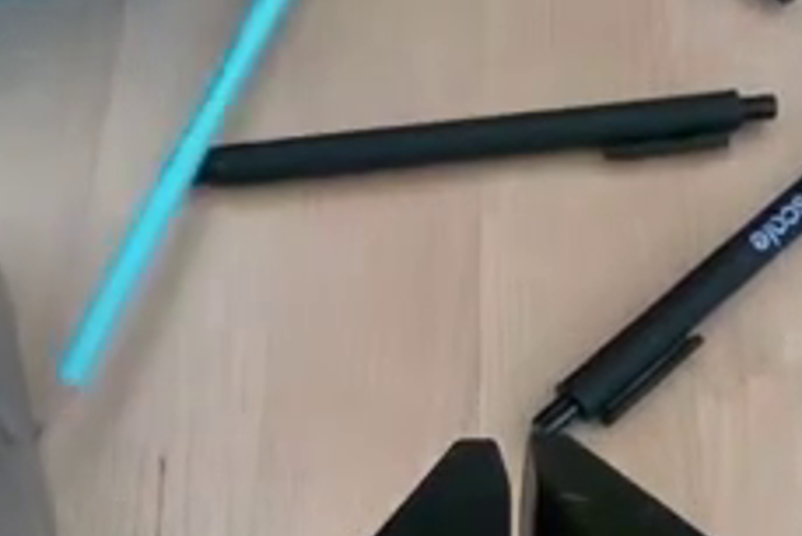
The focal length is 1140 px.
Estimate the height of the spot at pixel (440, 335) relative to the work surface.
Its height is 0.0 cm.

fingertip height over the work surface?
The drop is 12.3 cm.

